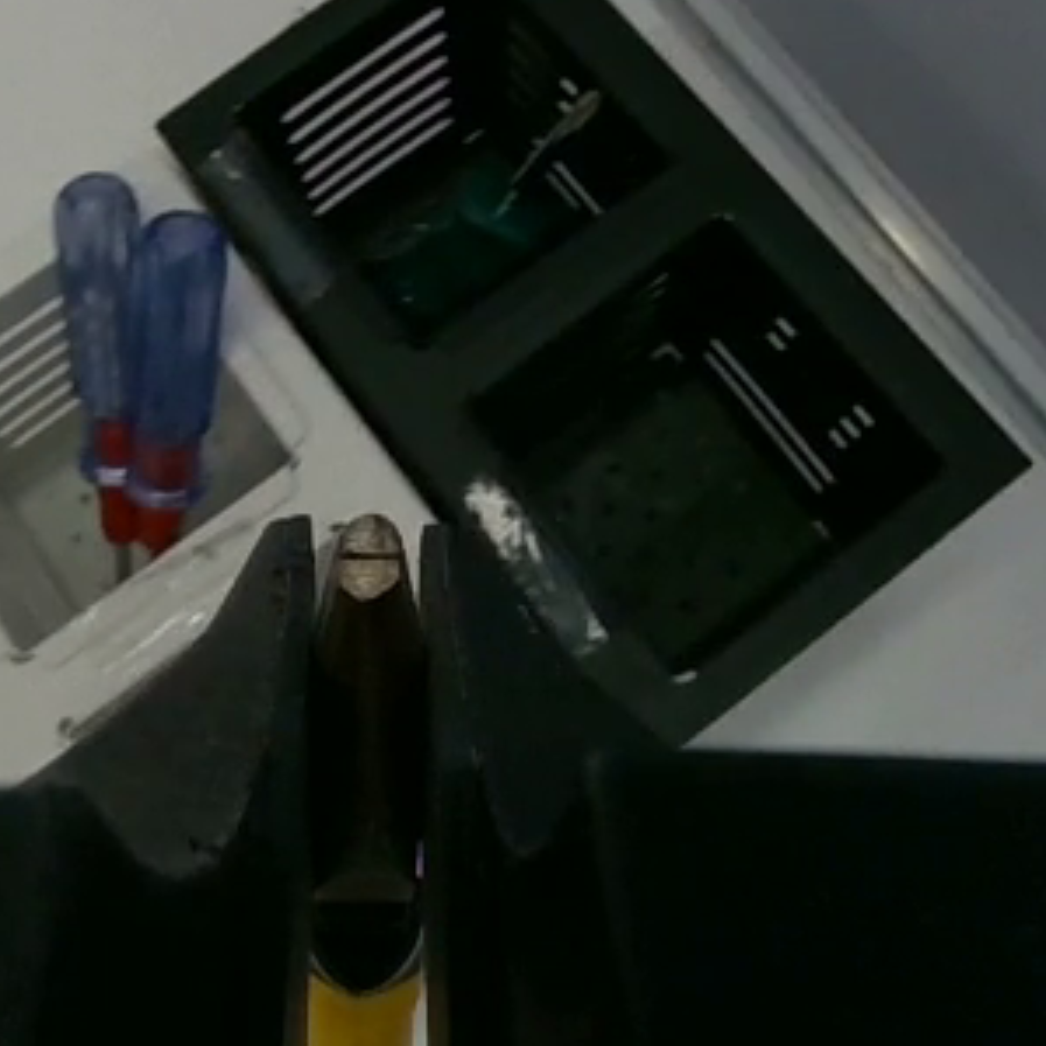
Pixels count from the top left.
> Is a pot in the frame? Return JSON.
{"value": false}
> To grasp the black bin seen at [568, 281], what opening width is needed, in mm? Return JSON.
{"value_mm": 108}
